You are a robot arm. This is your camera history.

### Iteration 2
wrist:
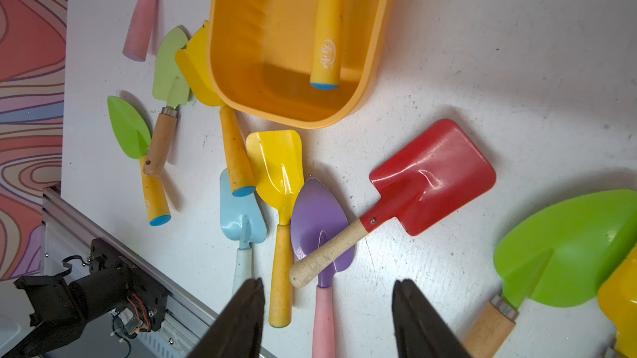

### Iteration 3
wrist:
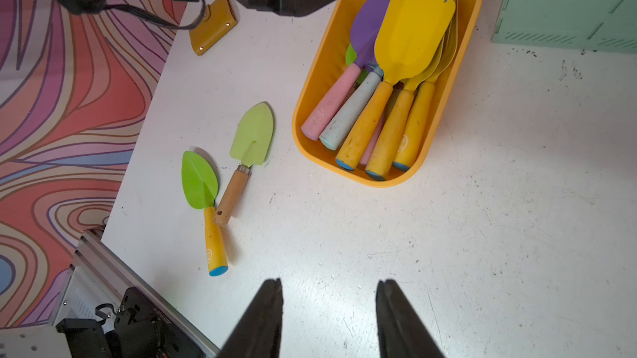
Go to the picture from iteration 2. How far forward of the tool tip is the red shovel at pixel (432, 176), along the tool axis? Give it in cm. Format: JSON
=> {"value_cm": 12.7}
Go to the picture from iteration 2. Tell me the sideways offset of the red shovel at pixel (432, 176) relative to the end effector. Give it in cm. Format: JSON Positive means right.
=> {"right_cm": 8.6}
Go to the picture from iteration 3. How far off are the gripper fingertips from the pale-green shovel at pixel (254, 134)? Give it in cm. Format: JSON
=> {"value_cm": 35.4}
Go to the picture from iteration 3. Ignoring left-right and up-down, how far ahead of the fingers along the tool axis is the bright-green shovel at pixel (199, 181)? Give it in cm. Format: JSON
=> {"value_cm": 30.5}
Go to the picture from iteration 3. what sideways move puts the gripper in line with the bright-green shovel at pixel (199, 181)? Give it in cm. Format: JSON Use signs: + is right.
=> {"right_cm": -23.7}
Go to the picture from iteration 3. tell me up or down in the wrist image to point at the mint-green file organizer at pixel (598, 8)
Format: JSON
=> {"value": "up"}
